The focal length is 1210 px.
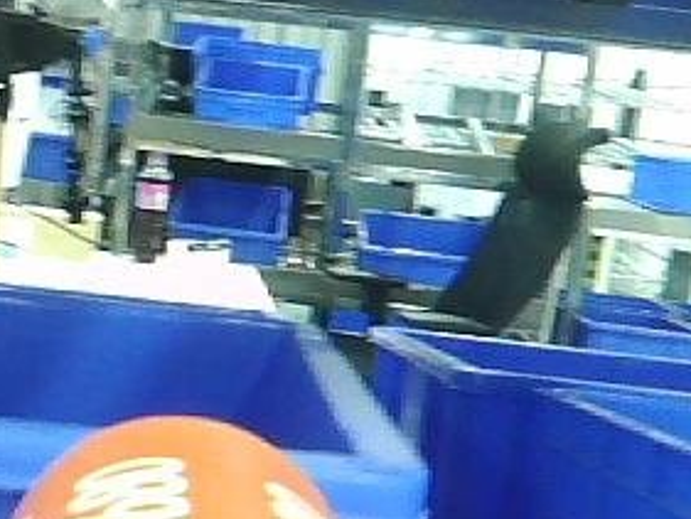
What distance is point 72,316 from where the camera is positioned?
0.740 meters

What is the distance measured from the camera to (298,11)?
106.8 centimetres

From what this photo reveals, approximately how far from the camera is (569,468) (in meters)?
0.673

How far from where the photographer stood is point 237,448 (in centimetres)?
13.7

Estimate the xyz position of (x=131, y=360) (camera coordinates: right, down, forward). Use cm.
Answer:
(-13.2, 6.3, 74.2)

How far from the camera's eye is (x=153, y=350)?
74.3cm

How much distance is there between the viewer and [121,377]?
743mm

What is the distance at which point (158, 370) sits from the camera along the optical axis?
74.4 cm

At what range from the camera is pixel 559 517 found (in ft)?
2.225

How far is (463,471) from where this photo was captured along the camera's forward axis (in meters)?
0.804
